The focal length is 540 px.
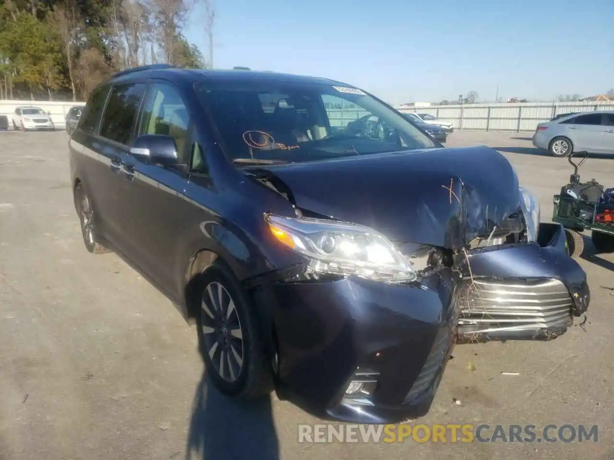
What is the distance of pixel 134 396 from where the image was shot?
120 inches

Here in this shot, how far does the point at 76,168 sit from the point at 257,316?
390 centimetres

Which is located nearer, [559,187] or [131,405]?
[131,405]

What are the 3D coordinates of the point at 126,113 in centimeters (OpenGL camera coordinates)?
(-147, 95, -439)

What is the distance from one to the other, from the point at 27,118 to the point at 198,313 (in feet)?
104

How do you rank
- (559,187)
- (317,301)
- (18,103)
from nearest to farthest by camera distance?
(317,301) → (559,187) → (18,103)

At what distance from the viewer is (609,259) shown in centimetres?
567

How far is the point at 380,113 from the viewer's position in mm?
4164

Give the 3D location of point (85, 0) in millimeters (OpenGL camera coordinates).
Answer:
(-19742, 20425, -47844)

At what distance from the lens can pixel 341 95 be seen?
4.21 meters

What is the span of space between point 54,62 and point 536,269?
5188 cm

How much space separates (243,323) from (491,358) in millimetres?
1754

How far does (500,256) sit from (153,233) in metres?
2.21

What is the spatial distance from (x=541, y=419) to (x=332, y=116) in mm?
2371

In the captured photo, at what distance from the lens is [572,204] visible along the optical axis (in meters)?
5.47

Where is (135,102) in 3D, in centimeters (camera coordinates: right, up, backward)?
(-134, 100, -423)

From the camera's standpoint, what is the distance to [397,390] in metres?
2.43

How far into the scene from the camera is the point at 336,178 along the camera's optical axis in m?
2.71

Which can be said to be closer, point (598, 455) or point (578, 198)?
point (598, 455)

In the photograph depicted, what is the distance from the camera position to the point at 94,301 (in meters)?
4.46

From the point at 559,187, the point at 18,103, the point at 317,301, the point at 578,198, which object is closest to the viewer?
the point at 317,301

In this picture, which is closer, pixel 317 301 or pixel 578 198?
pixel 317 301

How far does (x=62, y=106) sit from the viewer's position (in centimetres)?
3988
